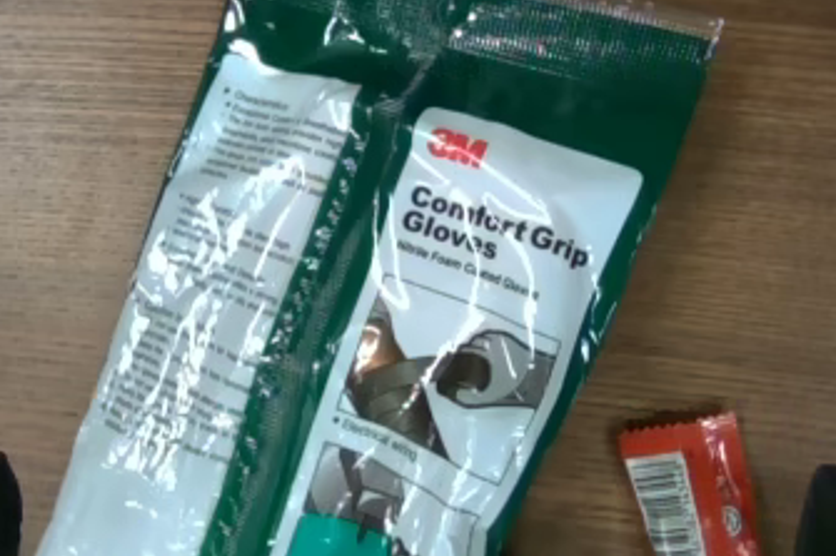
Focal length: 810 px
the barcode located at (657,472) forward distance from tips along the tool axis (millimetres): 102
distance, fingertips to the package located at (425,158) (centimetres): 13.0
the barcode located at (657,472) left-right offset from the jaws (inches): right 2.7
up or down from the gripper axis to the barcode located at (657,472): down
